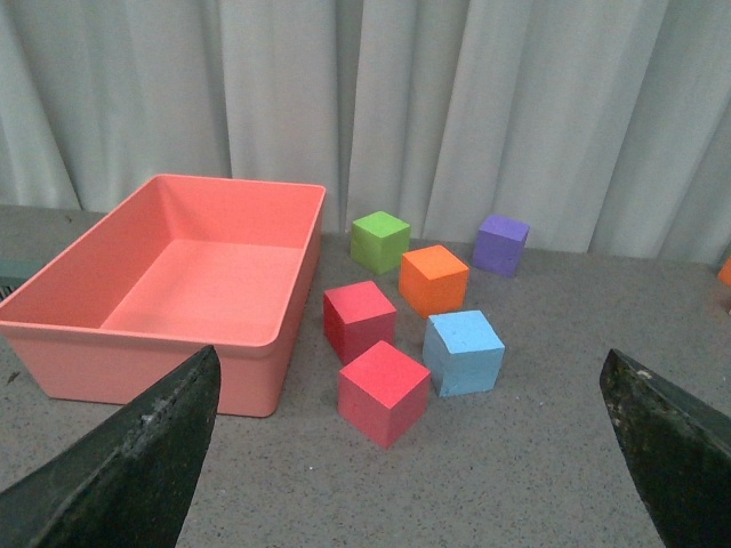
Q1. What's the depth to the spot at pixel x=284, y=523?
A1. 0.35 metres

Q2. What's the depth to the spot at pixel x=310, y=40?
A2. 0.59 metres

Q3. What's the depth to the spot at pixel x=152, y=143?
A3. 0.67 metres

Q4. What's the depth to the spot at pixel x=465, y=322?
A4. 0.47 metres

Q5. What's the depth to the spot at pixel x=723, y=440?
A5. 0.07 metres

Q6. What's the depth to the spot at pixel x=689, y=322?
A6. 0.59 metres

